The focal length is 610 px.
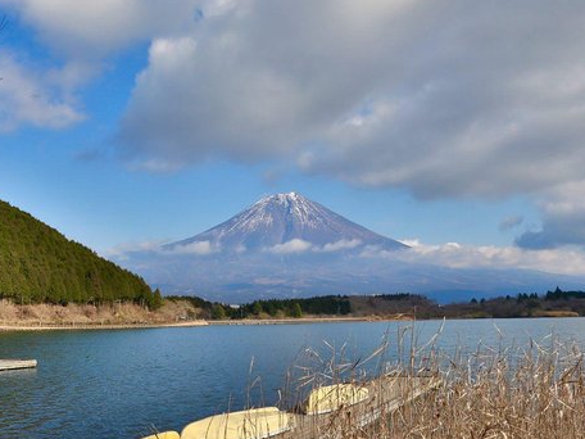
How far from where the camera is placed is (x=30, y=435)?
1660 centimetres

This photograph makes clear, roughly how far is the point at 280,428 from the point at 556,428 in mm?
4405

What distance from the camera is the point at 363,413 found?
718 cm

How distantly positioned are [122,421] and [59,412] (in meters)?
3.00

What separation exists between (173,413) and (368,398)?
14986 millimetres

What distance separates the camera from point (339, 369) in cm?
750

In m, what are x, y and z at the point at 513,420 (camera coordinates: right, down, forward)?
(2.20, 2.03, 6.39)

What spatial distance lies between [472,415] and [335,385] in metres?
1.53

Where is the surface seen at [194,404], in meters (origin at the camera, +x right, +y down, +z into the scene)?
(-3.79, 7.07, 22.89)

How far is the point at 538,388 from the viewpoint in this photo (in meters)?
7.08

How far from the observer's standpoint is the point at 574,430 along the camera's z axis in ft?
20.5

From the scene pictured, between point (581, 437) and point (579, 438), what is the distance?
0.15ft

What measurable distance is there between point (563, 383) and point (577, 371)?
22.8 inches

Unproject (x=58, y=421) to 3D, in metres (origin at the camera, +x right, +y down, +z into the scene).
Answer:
(-7.55, 6.50, 18.88)

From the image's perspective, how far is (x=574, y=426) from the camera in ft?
20.4

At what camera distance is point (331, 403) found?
24.8 ft

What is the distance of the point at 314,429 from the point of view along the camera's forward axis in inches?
296

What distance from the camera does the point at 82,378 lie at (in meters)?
30.9
